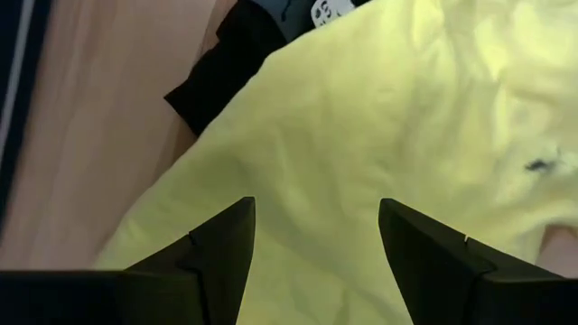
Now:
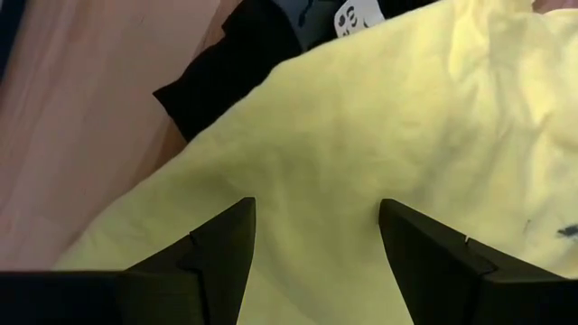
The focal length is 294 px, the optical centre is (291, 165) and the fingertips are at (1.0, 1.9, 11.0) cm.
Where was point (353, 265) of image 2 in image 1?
[355, 218]
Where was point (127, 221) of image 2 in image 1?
[157, 209]
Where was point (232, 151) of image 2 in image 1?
[240, 132]
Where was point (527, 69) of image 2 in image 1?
[481, 33]
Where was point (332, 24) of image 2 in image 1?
[310, 17]
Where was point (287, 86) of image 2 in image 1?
[279, 71]
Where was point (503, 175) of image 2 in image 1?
[471, 124]
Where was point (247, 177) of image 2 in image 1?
[255, 152]
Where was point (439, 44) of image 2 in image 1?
[402, 22]
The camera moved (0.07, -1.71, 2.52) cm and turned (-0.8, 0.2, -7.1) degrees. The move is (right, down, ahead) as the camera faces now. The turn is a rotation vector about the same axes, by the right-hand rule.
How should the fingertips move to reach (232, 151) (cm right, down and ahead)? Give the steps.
In image 1: (240, 132)
Lens distortion: small
With the camera's turn undone = (240, 132) rotated by (0.8, -0.2, 7.1) degrees = (244, 122)
Parallax in y = 122 - 151 = -29 px
Pixels from centre = 122 - 165 = -43 px
Depth = (focal length * move down - pixels from centre * move ahead) / parallax = (294 * (-1.71) - (-43) * 2.52) / (-29) = (-502.74 - (-108.36)) / (-29) = -394.38 / (-29) = 13.6 cm
Right of the camera = (x - centre x) * depth / focal length = (232 - 291) * 13.6 / 294 = -2.7 cm
Down from the camera = (y - centre y) * depth / focal length = (151 - 165) * 13.6 / 294 = -0.6 cm
Offset = (right, down, depth) - fingertips = (-2.7, -0.6, 13.6) - (1.0, 1.9, 11.0) = (-3.7, -2.5, 2.6) cm
Between the fingers? no
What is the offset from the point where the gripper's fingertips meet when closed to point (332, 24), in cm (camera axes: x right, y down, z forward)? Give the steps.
In image 1: (310, 17)
Lens distortion: small
With the camera's turn undone = (310, 17) rotated by (0.8, -0.2, 7.1) degrees = (328, 15)
Parallax in y = 15 - 24 = -9 px, too small to triangulate
Depth by eye ≈ 14.3 cm
Right of the camera = (x - centre x) * depth / focal length = (332 - 291) * 14.3 / 294 = 2.0 cm
Down from the camera = (y - centre y) * depth / focal length = (24 - 165) * 14.3 / 294 = -6.9 cm
Offset = (right, down, depth) - fingertips = (2.0, -6.9, 14.3) - (1.0, 1.9, 11.0) = (1.0, -8.8, 3.3) cm
Between the fingers? no
